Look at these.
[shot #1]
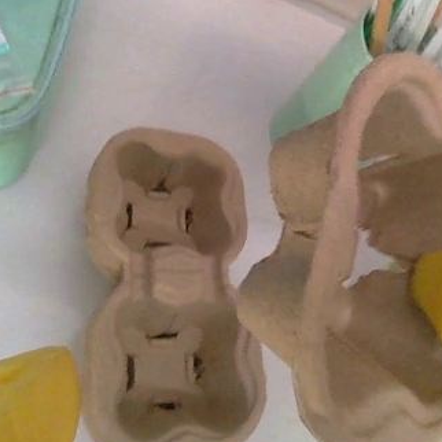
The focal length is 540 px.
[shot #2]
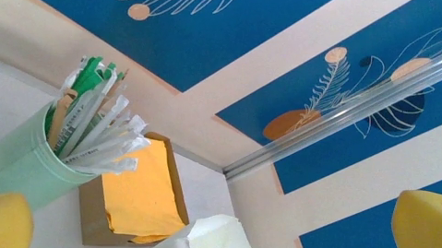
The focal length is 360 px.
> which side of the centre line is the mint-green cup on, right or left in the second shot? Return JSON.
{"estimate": "left"}
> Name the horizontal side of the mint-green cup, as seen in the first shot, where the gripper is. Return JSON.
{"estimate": "left"}
